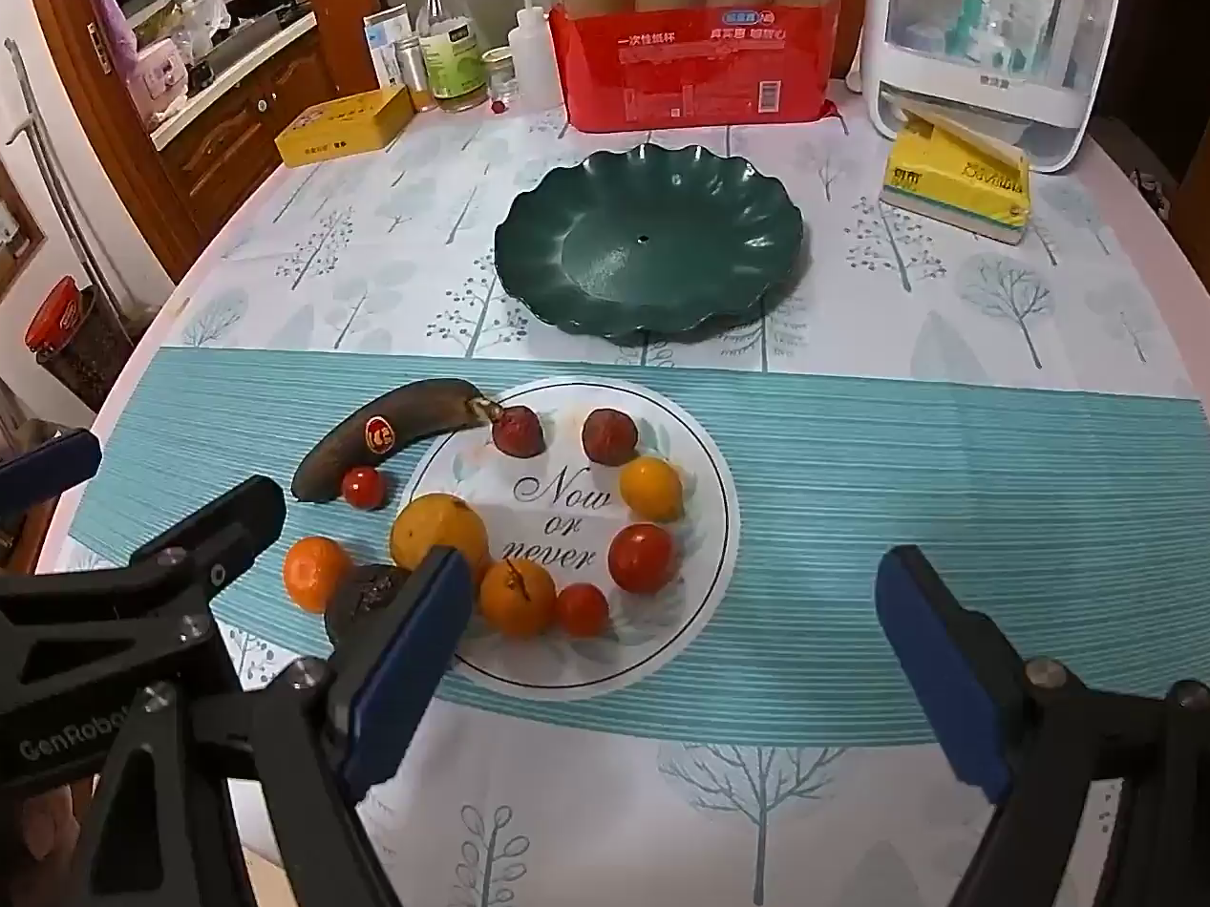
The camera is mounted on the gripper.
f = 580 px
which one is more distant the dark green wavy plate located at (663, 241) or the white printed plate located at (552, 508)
The dark green wavy plate is the more distant one.

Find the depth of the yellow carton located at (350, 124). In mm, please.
The yellow carton located at (350, 124) sits about 597 millimeters away.

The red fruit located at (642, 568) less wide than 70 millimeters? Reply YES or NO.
YES

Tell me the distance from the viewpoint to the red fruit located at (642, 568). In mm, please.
It's 279 millimeters away.

